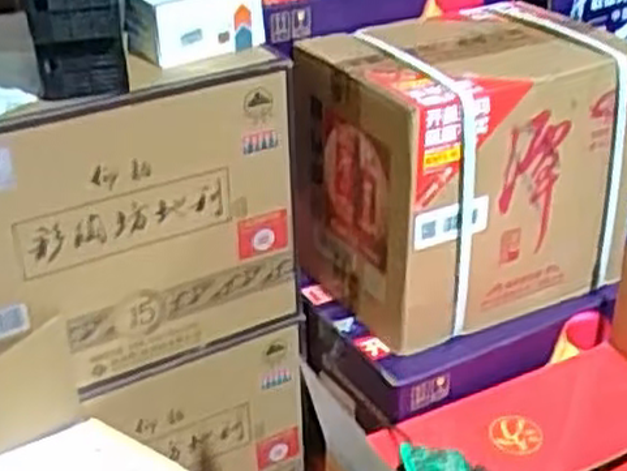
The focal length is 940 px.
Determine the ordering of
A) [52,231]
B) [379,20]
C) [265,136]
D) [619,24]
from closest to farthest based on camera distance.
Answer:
[52,231]
[265,136]
[379,20]
[619,24]

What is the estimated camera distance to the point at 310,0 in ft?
3.346

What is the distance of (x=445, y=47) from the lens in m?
1.034

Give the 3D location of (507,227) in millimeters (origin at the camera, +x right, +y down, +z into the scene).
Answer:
(208, -8, 999)

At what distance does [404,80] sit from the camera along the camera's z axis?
92.3 cm

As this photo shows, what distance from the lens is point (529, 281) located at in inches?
41.42

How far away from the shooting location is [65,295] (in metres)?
0.921

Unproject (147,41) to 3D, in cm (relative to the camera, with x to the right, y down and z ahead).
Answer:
(-16.6, -19.5, 94.3)

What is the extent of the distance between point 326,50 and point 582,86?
0.280 meters

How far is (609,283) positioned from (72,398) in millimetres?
628

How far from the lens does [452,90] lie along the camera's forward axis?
0.909 m

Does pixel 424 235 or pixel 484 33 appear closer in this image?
pixel 424 235

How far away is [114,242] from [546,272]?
0.481 meters

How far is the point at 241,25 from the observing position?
0.970 m

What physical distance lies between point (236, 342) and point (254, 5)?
0.373 m

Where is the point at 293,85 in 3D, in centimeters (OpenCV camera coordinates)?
(-2.1, -15.8, 98.7)

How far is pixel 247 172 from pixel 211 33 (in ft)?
0.480

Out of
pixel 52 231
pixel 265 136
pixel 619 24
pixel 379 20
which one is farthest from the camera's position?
pixel 619 24

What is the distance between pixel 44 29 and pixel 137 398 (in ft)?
1.373

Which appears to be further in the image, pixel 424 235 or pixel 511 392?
pixel 511 392

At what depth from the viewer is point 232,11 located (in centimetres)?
94.4

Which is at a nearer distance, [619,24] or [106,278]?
[106,278]

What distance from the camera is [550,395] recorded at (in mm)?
1056
